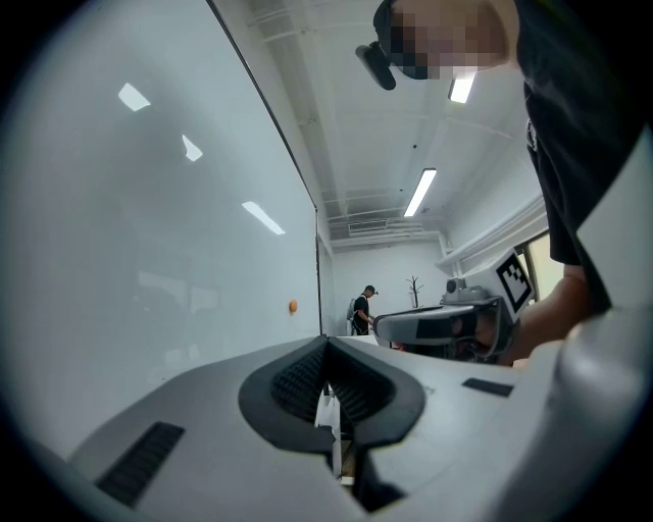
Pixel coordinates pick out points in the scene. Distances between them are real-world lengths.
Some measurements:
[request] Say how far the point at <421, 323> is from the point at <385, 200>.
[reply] Around 12.5 feet
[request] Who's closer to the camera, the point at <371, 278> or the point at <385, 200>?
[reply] The point at <385, 200>
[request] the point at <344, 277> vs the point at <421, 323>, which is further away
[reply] The point at <344, 277>
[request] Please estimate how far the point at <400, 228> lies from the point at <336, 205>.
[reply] Around 5.9 feet
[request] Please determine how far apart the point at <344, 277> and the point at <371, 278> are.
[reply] Around 2.4 feet
